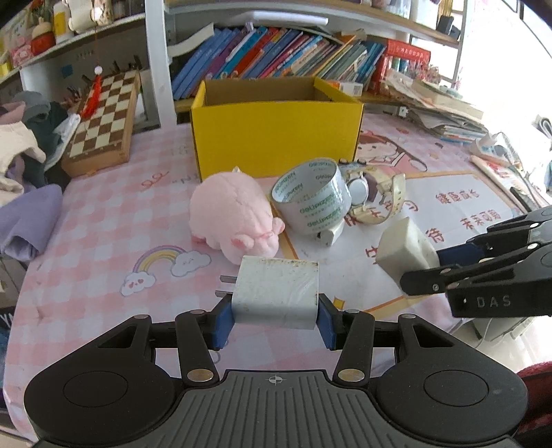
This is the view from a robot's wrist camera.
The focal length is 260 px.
Of the charger at pixel (276, 293) and the spot at pixel (378, 432), the more remote from the camera is the charger at pixel (276, 293).
The distance from the camera to the spot at pixel (274, 125) is 31.1 cm.
Measured point to point, the charger at pixel (276, 293) and the box at pixel (276, 138) are 24.6 cm apart.
In this image, the depth of the spot at pixel (433, 244) is roughly 29.3 cm.
The distance from the camera to the box at pixel (276, 138) is 32.5 cm.
Relative to the camera, the spot at pixel (177, 87) sits at a depth of 55.7 cm.
The scene depth at the spot at pixel (463, 90) is 64.9 cm.
